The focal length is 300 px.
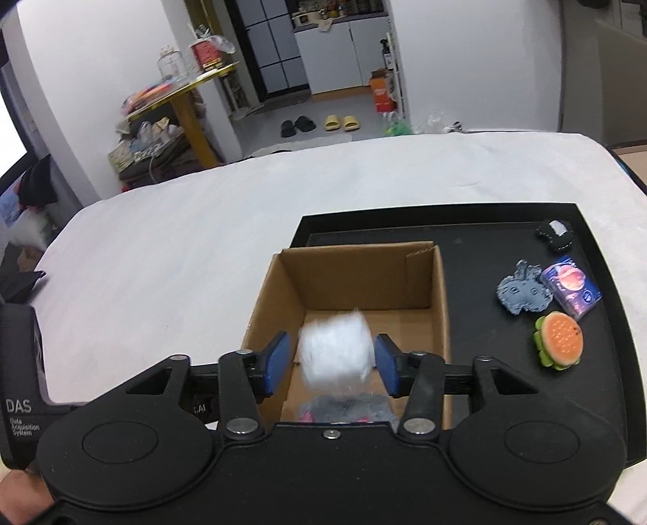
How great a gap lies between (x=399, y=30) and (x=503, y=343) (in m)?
1.376

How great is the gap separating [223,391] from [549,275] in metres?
0.326

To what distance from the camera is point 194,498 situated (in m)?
0.035

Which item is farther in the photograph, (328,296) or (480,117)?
(480,117)

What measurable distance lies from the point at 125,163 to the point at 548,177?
1.717m

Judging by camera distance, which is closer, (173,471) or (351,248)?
(173,471)

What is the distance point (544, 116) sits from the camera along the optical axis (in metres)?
1.162

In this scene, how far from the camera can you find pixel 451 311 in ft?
0.961

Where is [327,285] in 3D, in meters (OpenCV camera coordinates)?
(-0.003, 0.018, 0.290)

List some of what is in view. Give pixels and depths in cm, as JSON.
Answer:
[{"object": "yellow side table", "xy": [193, 132], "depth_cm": 103.2}, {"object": "grey plush", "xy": [522, 293], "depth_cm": 26.3}, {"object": "burger toy", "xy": [560, 341], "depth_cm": 20.8}, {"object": "black tray", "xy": [506, 242], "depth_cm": 33.0}, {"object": "white-covered table", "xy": [182, 259], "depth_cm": 48.4}, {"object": "purple packet", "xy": [572, 289], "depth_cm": 24.3}]

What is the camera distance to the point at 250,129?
228.2 centimetres

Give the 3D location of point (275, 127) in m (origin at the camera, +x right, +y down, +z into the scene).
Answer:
(-0.424, -1.071, 2.128)

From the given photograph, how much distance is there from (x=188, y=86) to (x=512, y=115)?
4.833ft

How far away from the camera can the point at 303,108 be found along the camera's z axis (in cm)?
232.3

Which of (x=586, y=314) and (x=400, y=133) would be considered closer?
(x=586, y=314)

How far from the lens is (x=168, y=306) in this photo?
1.340ft

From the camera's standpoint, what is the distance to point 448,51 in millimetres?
1055

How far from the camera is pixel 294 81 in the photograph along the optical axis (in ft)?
8.750
